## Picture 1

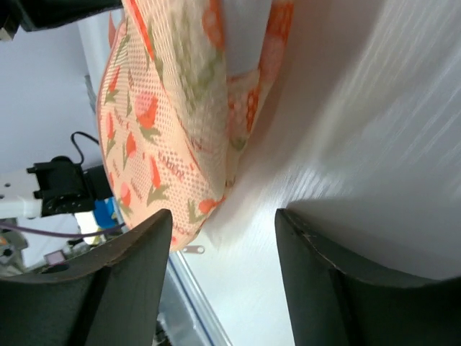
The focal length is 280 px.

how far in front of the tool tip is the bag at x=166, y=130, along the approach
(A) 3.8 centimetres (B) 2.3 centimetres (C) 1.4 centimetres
(A)
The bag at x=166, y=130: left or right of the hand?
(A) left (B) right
(A)
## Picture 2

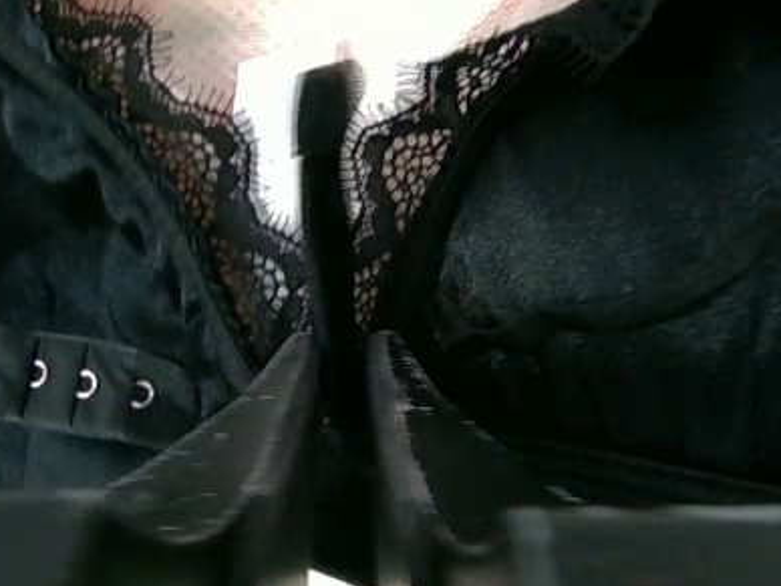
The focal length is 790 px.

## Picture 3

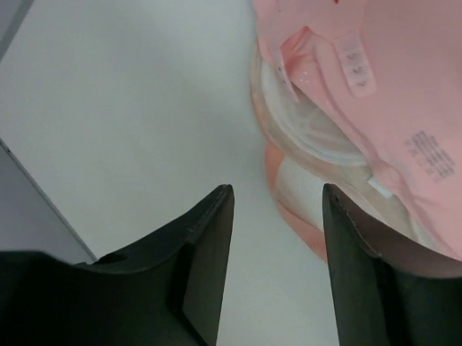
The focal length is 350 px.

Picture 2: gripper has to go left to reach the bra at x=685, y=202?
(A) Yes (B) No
(B)
